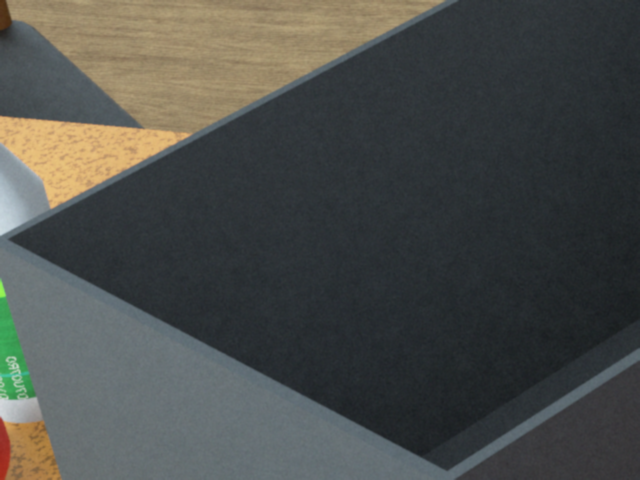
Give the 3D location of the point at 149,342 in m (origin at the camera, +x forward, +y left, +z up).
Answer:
(1.003, 0.066, -0.040)

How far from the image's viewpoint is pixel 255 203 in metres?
1.163

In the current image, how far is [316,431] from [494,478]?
7.7cm

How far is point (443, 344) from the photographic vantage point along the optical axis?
1.260 metres

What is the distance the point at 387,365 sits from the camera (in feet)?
4.072

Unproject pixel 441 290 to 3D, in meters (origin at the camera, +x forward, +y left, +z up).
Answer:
(1.249, -0.059, -0.024)

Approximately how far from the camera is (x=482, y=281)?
1265mm

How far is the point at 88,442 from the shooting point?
110.1 centimetres

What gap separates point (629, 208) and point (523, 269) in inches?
2.89

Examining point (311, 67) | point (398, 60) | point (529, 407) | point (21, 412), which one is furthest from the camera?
point (311, 67)

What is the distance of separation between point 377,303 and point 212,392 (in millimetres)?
259

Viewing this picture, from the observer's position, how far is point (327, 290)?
3.951 ft

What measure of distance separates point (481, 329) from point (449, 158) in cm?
9.6

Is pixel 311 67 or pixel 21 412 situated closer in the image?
pixel 21 412

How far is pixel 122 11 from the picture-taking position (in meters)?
3.944

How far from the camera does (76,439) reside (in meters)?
1.110

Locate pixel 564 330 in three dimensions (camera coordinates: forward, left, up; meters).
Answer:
(1.310, -0.124, -0.046)

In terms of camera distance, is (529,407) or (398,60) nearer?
(398,60)

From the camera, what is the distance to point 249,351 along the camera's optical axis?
1185mm

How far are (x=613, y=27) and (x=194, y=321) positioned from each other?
27.0 cm

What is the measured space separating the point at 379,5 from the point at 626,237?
247.2cm

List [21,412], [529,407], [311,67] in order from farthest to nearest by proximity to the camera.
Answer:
1. [311,67]
2. [21,412]
3. [529,407]
